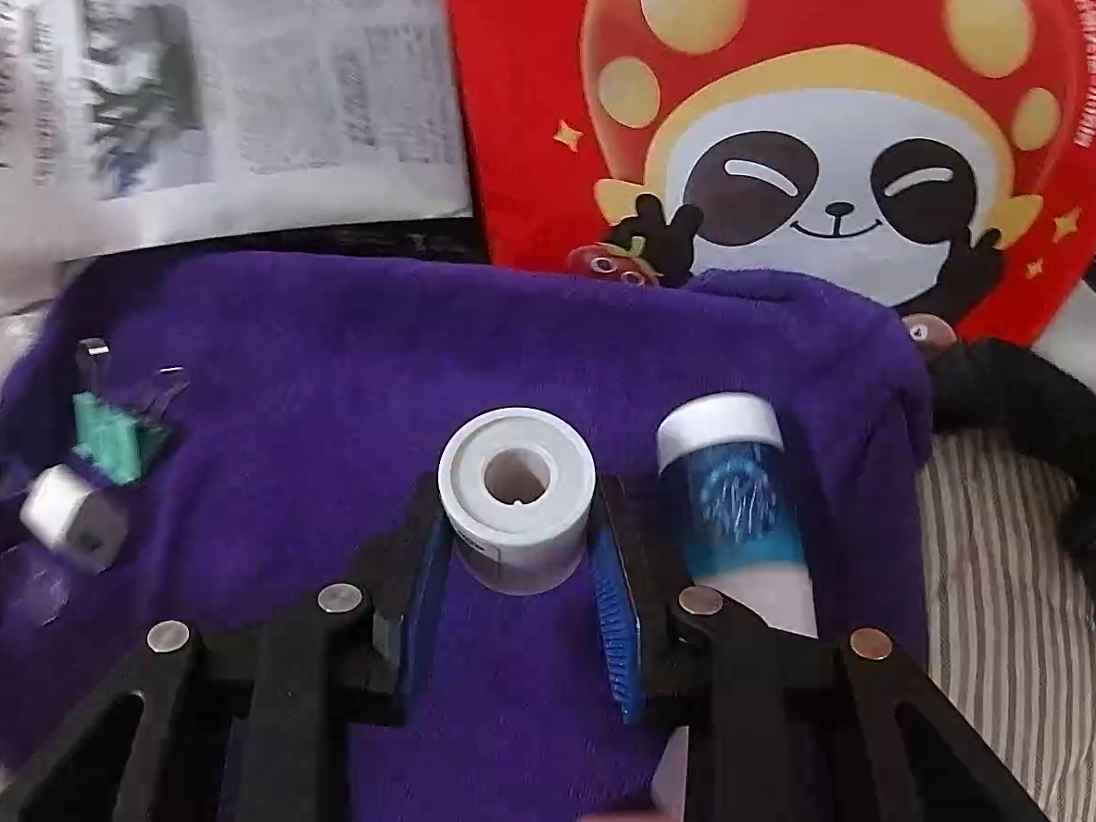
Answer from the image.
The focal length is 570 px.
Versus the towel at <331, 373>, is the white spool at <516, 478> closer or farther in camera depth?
closer

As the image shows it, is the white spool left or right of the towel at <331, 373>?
right

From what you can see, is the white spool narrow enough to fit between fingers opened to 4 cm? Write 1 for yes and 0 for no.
1

